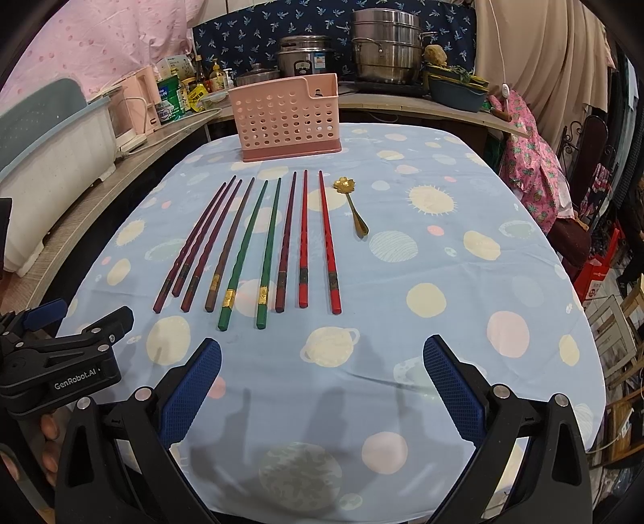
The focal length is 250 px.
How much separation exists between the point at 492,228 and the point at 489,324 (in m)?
0.142

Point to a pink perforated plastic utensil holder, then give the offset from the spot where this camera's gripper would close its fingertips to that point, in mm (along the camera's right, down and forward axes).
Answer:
(288, 119), offset (-61, -291, 233)

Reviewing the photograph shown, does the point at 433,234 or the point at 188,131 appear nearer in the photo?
the point at 433,234

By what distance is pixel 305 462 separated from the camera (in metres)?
0.124

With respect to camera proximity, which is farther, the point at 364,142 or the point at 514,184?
the point at 514,184

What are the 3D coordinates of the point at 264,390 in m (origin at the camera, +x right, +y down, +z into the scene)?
(-0.042, 0.085, 0.160)

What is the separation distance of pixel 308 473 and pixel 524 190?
107.1 centimetres

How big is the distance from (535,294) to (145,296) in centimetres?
41.6

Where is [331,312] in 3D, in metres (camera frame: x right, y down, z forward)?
(0.006, 0.034, 0.200)

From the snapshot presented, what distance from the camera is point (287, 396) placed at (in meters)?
0.156

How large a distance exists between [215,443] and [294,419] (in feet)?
0.203

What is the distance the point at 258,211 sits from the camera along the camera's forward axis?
11.86 inches

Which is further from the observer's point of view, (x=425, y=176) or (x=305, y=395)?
(x=425, y=176)

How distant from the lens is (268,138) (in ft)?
1.277

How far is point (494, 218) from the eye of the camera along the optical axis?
0.266 m

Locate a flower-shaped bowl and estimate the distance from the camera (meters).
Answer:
[352, 204], 0.297 meters

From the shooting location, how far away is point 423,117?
66.6cm

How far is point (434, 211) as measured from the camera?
27.7cm

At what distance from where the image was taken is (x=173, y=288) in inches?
8.80
